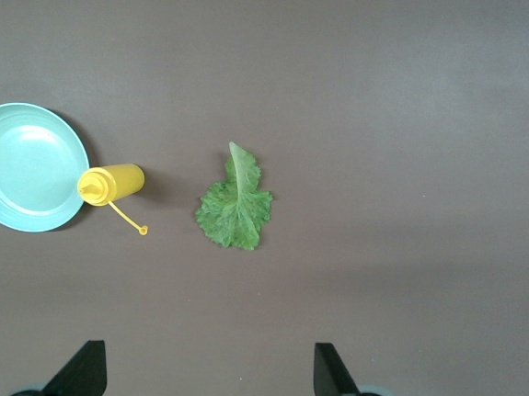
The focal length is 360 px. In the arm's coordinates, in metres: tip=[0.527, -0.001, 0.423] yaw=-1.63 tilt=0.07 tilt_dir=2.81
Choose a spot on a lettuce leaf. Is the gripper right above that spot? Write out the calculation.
Lettuce leaf: pixel (233, 213)
Spot straight below the gripper: (232, 212)
Error right in the image ≈ 0.001 m
Error up in the image ≈ -0.003 m
Image right, in the arm's axes = (cos(yaw), sin(yaw)) = (cos(-1.63), sin(-1.63)) = (-0.059, -0.998)
Image up, in the arm's axes = (-sin(yaw), cos(yaw)) = (0.998, -0.059)
Move = error right × image right + error up × image up = 0.001 × (-0.059, -0.998) + (-0.003) × (0.998, -0.059) = (-0.003, -0.001) m
Target = tip + move = (0.527, -0.001) + (-0.003, -0.001) = (0.524, -0.002) m
Distance to move = √((-0.003)² + (-0.001)²) = 0.003 m
Lined up (within 0.02 m)? 0.003 < 0.02, so yes
